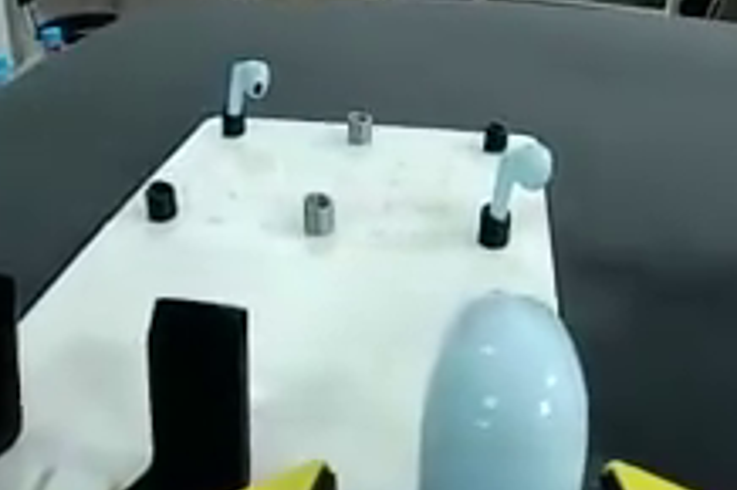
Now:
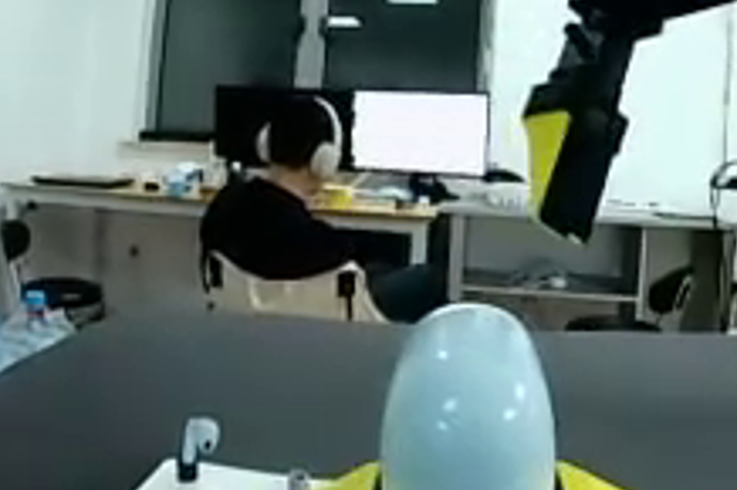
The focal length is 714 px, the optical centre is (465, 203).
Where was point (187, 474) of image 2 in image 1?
[233, 129]
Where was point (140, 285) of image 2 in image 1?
[157, 8]
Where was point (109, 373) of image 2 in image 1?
[138, 57]
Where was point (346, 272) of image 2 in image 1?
out of view
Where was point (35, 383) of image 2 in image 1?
[58, 76]
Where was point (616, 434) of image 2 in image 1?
[686, 99]
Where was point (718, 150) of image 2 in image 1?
out of view
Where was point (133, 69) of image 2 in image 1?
out of view
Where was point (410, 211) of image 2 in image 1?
out of view
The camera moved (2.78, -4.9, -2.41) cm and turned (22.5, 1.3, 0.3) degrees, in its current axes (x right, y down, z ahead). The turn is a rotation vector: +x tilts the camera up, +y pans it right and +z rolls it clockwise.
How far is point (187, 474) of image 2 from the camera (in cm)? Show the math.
In image 1: (233, 129)
Lens distortion: too large to triangulate
Depth ≈ 32.2 cm
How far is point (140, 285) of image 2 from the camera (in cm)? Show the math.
In image 1: (157, 8)
Lens distortion: too large to triangulate
Depth ≈ 272.3 cm
